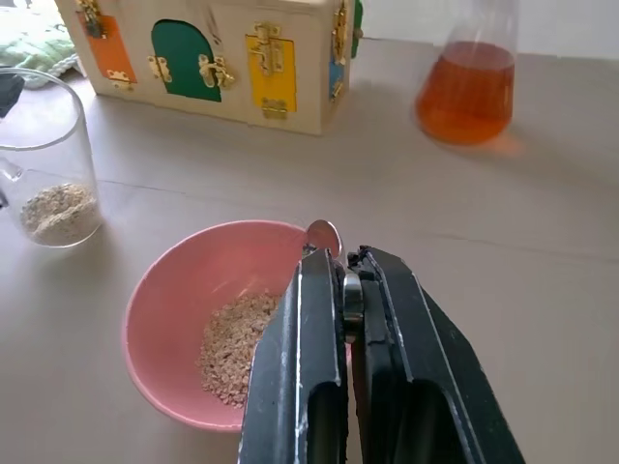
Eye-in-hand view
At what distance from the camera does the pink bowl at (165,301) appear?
232 mm

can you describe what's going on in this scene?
a dark gripper is reaching over a pink bowl with some pale flaky or grainy stuff in it, on a light grey surface. to the left there's a clear glass container with more of the pale stuff, and at the back there's a wooden box with colourful little doors and latches. a glass flask of orange liquid stands at the back right.

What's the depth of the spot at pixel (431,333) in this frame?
66 mm

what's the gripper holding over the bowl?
a metal spoon or scoop

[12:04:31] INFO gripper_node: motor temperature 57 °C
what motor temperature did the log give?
the log gave a motor temperature of 57 °c.

